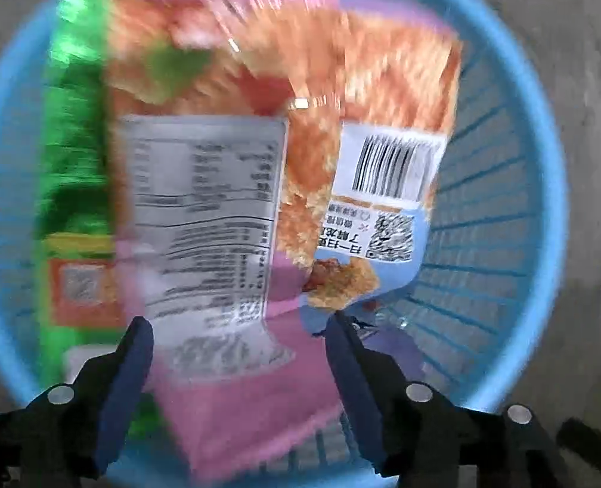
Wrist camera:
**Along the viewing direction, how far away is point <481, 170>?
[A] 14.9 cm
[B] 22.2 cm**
A

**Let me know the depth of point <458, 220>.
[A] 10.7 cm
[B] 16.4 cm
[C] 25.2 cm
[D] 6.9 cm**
B

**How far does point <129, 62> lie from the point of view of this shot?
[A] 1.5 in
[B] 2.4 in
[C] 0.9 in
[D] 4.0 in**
D

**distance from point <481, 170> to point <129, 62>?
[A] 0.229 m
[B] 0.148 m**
B

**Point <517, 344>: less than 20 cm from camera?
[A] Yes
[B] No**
A

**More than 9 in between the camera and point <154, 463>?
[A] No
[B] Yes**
A

